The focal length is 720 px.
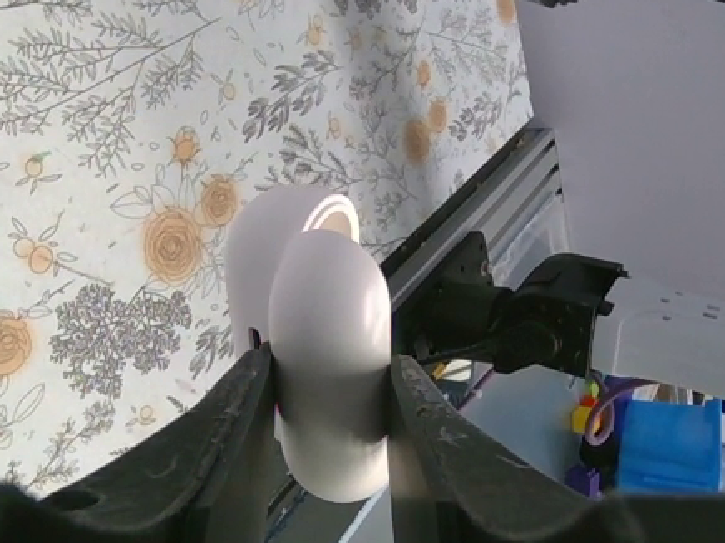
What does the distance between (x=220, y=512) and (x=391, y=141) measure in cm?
49.6

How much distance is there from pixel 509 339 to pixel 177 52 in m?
0.302

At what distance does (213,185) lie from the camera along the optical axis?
0.407m

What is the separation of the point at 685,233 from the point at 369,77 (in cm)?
44.9

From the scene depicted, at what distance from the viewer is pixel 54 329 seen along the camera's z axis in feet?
1.087

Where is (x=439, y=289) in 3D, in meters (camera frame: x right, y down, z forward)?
(0.062, 0.015, 0.588)

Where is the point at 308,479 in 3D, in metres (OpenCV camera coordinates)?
(-0.011, 0.041, 0.142)

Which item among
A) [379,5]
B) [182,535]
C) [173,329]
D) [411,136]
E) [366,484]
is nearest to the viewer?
[182,535]

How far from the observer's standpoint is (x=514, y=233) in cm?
73.4

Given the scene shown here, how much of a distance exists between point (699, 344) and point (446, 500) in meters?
0.448

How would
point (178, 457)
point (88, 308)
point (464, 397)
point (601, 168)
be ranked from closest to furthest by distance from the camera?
point (178, 457) → point (88, 308) → point (464, 397) → point (601, 168)

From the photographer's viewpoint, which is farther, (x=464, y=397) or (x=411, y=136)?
(x=464, y=397)

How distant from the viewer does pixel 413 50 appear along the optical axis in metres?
0.569

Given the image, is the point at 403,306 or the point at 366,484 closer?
the point at 366,484

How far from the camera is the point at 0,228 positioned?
0.307 metres

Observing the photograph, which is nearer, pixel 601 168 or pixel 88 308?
pixel 88 308

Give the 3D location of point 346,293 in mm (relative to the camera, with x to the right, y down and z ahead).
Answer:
(-3, 4, 127)

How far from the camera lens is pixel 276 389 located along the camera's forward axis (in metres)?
0.134

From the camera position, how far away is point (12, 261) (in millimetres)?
313

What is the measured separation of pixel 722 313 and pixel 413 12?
31.9 cm

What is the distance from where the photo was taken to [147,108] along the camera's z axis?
36.7 centimetres

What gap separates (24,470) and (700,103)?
0.676 meters

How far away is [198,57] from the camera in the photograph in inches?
15.48
